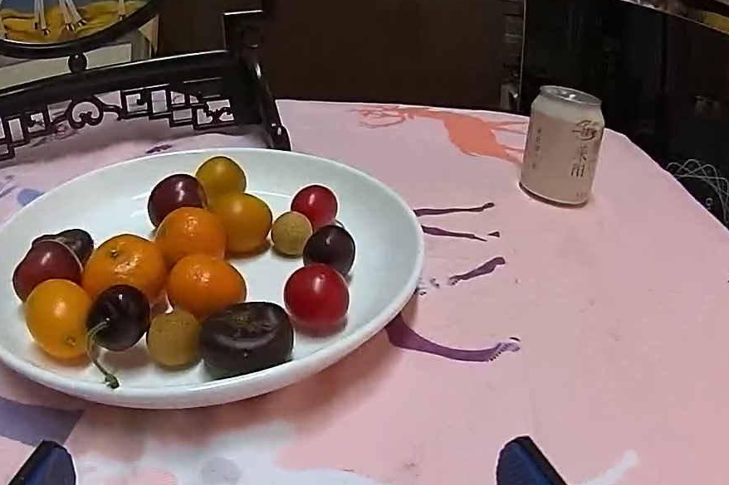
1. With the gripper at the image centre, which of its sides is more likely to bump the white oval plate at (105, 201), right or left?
left
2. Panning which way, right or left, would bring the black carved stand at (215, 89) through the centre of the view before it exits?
left
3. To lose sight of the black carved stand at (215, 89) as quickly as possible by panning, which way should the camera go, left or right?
right
